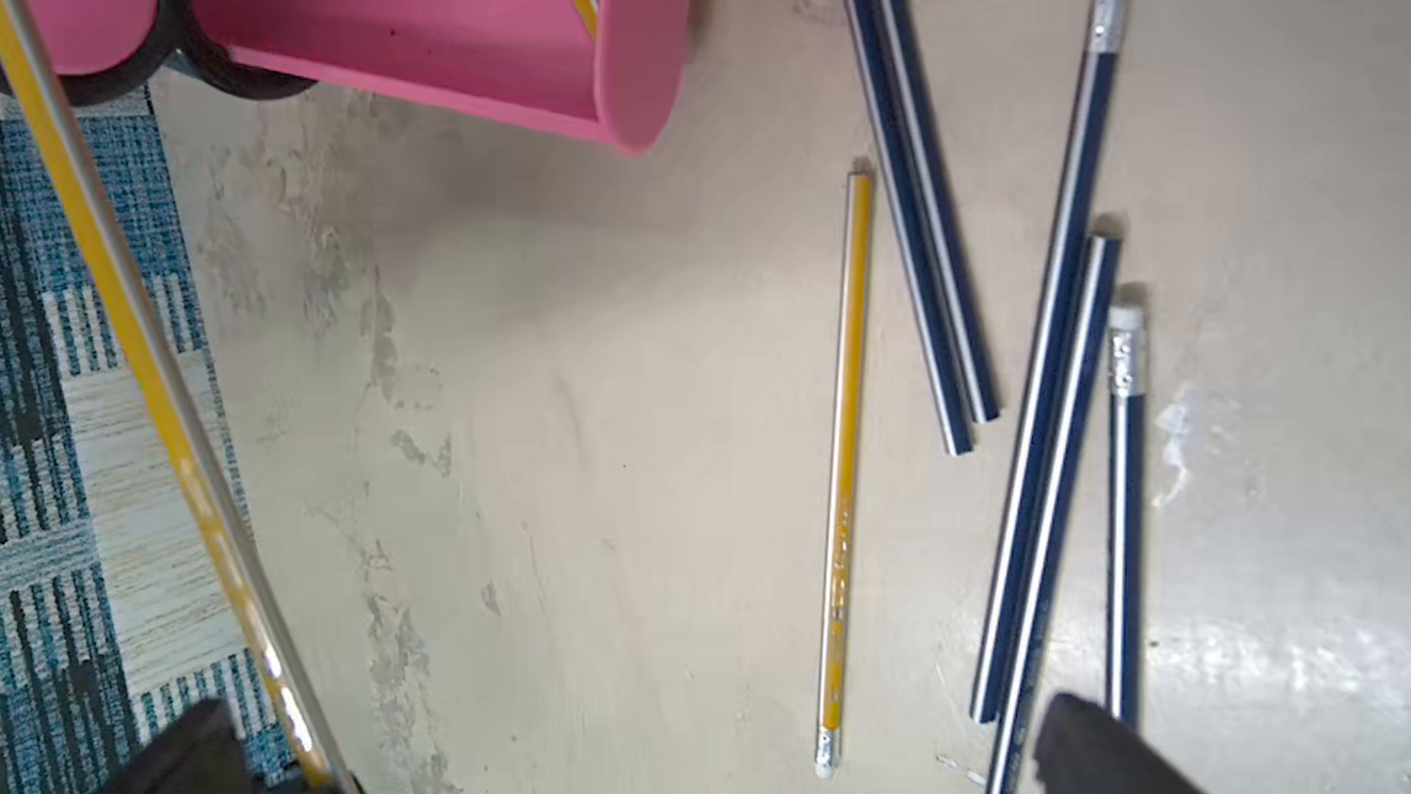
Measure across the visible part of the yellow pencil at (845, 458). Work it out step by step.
Physical span ≈ 19.7 cm
Edges: (827, 776), (862, 160)
Apparent span = √((862 - 827)² + (776 - 160)²) = 617 px
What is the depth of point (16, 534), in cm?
67.0
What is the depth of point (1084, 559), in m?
0.213
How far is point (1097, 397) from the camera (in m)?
0.205
